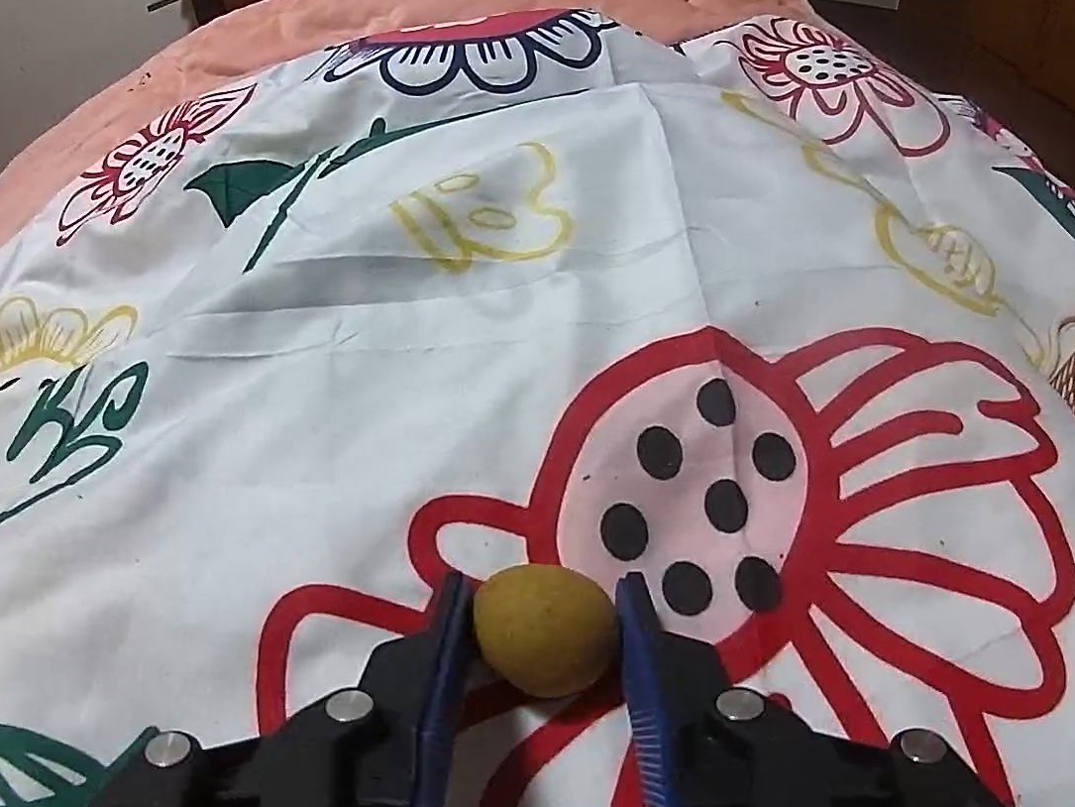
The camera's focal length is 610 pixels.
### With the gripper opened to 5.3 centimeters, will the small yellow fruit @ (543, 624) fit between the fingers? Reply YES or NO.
YES

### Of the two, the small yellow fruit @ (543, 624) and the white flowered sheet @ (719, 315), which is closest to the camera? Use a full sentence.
For the small yellow fruit @ (543, 624) versus the white flowered sheet @ (719, 315), closer to the camera is the small yellow fruit.

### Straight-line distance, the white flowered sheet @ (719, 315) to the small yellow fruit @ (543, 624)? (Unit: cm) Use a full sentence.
The direct distance between the white flowered sheet @ (719, 315) and the small yellow fruit @ (543, 624) works out to 10 centimeters.

